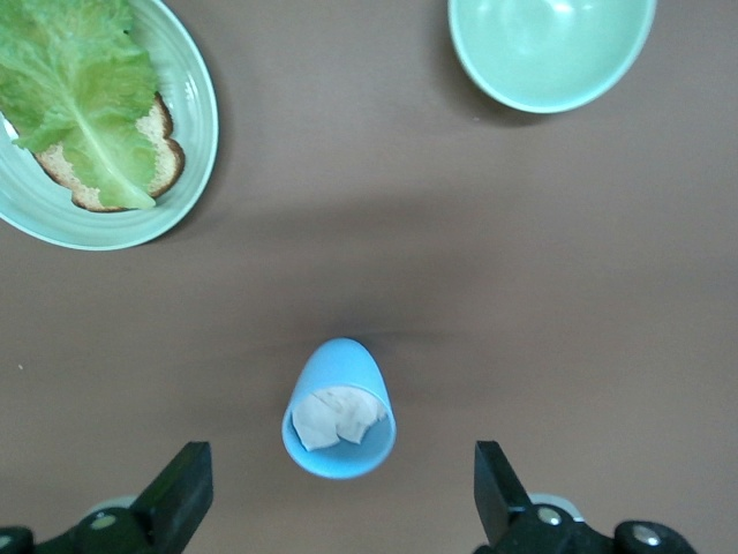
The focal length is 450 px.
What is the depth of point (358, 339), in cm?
40.4
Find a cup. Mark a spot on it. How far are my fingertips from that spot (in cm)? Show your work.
Where the fingertips would meet: pixel (344, 451), depth ≈ 16.4 cm
Cup: pixel (341, 362), depth ≈ 33.9 cm
Ahead = object depth - fingertip depth = 33.9 - 16.4 = 17.5 cm
Right of the fingertips ≈ -1.3 cm
Down from the fingertips ≈ -0.1 cm
Straight-line distance = sqrt(ahead^2 + right^2 + down^2) = sqrt(17.5^2 + (-1.3)^2 + (-0.1)^2) = 17.5 cm
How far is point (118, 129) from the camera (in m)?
0.32
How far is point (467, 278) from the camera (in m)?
0.39
